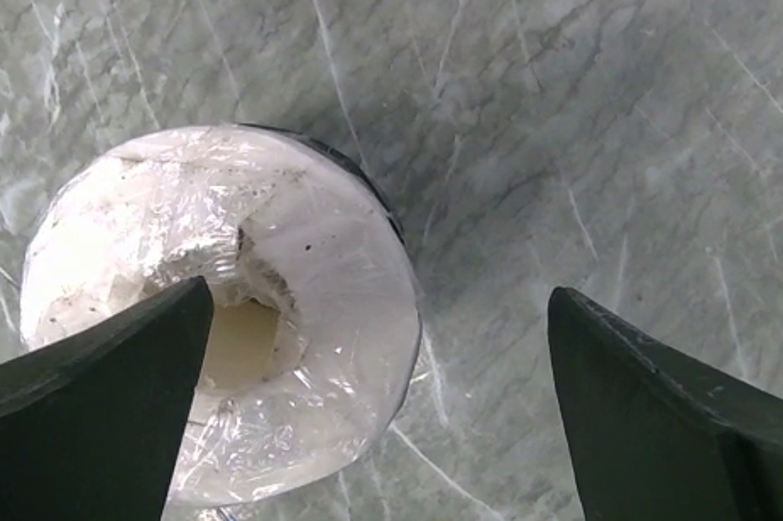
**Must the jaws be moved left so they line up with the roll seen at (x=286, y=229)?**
yes

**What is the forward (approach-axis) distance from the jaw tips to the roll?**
Approx. 2.1 centimeters.

